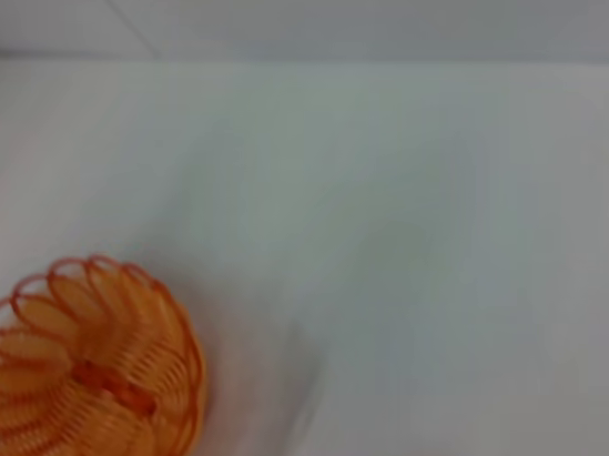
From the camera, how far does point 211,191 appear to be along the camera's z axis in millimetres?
462

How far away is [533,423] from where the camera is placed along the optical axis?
29.0 centimetres

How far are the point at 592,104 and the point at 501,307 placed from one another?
0.126 m

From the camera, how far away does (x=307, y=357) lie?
0.357 metres

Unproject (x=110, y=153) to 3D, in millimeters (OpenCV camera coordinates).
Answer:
(-154, -59, 539)

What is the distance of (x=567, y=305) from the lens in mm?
310

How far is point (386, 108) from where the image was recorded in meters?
0.428

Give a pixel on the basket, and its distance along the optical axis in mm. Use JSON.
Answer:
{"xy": [82, 385], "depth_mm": 397}

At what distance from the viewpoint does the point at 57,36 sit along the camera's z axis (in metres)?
0.596

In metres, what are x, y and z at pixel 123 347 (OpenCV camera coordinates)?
(-0.107, 0.071, 0.399)

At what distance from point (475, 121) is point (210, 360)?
20.6 cm

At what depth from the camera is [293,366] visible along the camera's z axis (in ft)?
1.175

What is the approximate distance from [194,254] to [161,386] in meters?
0.096

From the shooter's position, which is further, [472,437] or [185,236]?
[185,236]

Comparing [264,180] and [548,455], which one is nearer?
[548,455]

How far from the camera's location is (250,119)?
1.589 feet

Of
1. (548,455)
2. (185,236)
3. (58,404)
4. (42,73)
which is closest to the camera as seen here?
(548,455)

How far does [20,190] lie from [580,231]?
0.445 metres
